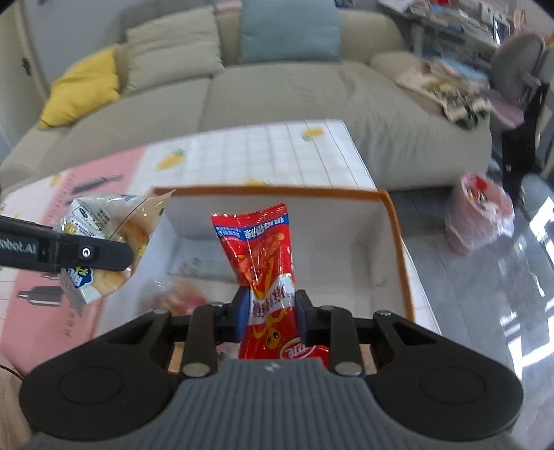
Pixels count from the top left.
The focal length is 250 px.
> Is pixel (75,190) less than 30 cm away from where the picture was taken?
no
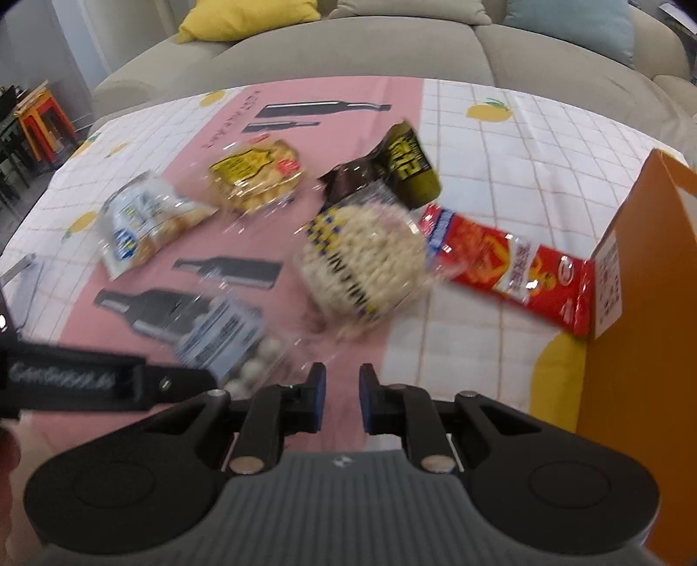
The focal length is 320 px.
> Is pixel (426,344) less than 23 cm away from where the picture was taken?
yes
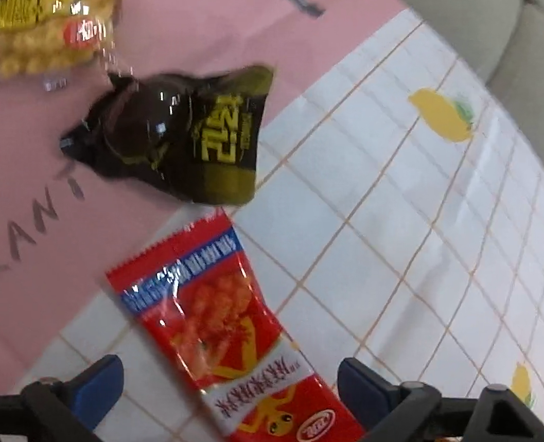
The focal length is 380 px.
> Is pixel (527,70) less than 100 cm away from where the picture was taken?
yes
